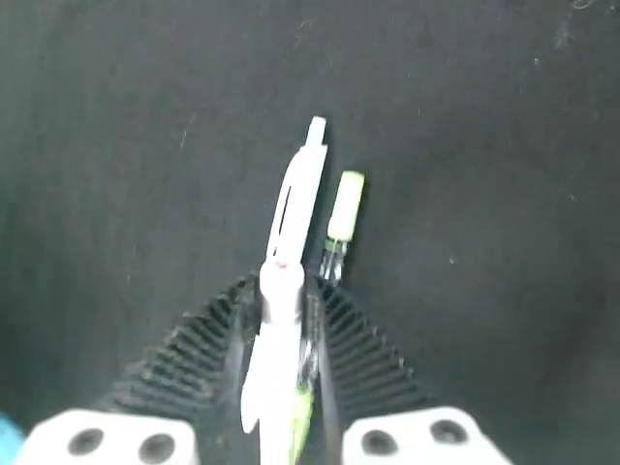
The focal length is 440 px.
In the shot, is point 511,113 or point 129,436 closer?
point 129,436

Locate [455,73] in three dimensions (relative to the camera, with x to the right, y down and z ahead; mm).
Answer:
(57, -58, 165)

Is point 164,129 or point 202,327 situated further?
point 164,129

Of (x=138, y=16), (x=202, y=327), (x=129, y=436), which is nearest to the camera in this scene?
(x=129, y=436)

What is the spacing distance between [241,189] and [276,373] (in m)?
0.078

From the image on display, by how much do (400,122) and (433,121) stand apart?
0.013 metres

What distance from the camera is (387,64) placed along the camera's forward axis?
165 millimetres

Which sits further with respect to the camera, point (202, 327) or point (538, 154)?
point (538, 154)

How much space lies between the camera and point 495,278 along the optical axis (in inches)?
7.45

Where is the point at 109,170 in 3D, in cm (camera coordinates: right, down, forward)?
(-7.9, -2.4, 17.9)

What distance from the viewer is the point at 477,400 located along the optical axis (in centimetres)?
20.8

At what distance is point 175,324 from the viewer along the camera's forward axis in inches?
7.79

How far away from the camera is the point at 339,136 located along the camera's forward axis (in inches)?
6.81

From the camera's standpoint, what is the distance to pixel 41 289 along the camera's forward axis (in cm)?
19.5

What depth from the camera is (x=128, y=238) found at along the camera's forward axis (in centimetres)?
18.7

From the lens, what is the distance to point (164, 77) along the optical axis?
16.8 cm

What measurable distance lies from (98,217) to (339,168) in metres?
0.103

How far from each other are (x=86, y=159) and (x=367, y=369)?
0.144 meters

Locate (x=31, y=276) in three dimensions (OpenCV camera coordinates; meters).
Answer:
(-0.120, 0.021, 0.193)

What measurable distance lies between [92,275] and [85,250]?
12 mm

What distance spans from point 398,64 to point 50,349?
0.643 ft

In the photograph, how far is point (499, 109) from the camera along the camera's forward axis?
169mm

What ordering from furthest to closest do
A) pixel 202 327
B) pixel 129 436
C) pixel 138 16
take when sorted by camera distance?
pixel 138 16, pixel 202 327, pixel 129 436
